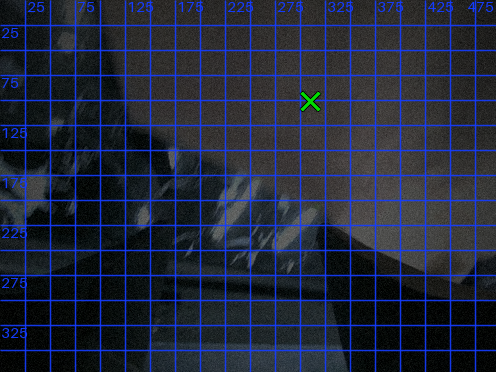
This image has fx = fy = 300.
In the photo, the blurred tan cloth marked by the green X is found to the right of the gripper.
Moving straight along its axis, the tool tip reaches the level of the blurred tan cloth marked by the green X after 23 millimeters.
